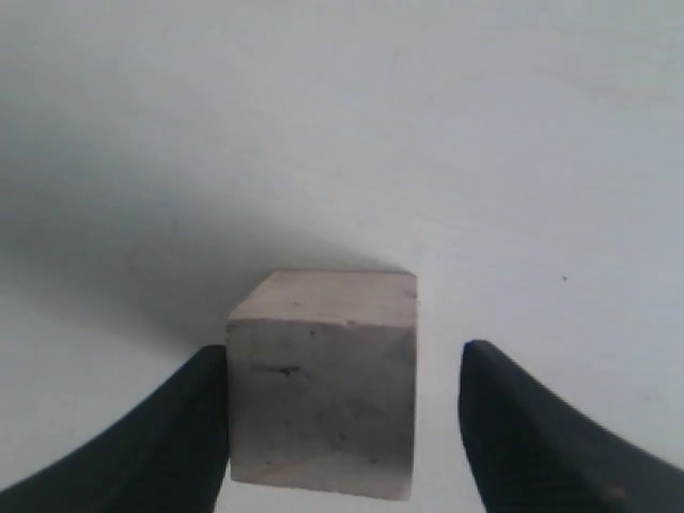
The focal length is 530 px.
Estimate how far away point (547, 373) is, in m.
0.14
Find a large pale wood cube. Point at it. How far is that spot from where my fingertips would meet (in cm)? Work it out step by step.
Where the fingertips would meet: pixel (347, 384), depth ≈ 12.0 cm
Large pale wood cube: pixel (322, 342), depth ≈ 9.8 cm
Forward = object depth - fingertip depth = 9.8 - 12.0 = -2.2 cm
Right of the fingertips ≈ -0.5 cm
Down from the fingertips ≈ -1.4 cm
Total distance = sqrt(forward^2 + right^2 + down^2) = sqrt((-2.2)^2 + (-0.5)^2 + (-1.4)^2) = 2.7 cm
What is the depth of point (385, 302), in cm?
11.0
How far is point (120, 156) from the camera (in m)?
0.14
